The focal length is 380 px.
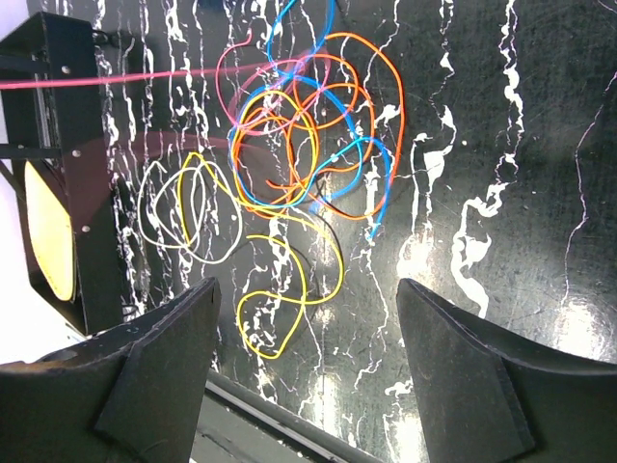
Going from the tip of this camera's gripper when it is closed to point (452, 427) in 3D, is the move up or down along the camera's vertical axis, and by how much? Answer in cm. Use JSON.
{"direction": "down", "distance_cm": 2.8}

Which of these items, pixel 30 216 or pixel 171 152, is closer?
pixel 171 152

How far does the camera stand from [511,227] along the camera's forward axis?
0.745ft

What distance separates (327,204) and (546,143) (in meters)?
0.157

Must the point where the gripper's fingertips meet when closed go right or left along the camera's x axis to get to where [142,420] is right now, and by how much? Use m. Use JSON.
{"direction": "left", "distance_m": 0.035}

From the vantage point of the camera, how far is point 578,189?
0.665 feet

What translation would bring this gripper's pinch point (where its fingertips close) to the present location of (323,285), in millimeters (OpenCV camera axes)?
(11, 24, 178)

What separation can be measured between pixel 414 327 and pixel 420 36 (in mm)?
197

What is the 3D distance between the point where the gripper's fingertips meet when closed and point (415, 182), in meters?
0.143

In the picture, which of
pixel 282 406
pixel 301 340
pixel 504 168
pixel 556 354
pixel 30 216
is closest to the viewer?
pixel 556 354

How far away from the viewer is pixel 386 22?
0.823 feet

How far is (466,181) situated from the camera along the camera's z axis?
0.238m

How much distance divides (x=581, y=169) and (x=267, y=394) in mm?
347

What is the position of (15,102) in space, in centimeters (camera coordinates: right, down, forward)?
(-48.8, -21.9, 61.5)

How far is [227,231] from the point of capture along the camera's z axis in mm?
393

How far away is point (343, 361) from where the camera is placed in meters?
0.329

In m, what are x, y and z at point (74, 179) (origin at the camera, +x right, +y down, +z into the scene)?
(-0.292, -0.069, 0.460)

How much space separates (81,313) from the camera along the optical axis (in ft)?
1.855

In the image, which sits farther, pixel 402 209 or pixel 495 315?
pixel 402 209

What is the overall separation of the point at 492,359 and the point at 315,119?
257 mm

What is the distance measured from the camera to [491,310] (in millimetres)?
243

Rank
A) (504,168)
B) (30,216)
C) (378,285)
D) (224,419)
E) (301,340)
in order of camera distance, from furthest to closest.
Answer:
(30,216) → (224,419) → (301,340) → (378,285) → (504,168)

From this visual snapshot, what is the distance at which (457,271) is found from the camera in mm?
252

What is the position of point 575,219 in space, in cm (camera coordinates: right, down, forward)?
(14.5, -0.9, 20.6)

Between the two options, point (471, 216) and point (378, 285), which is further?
point (378, 285)

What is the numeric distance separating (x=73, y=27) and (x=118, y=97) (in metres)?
0.085

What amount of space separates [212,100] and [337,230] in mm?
186
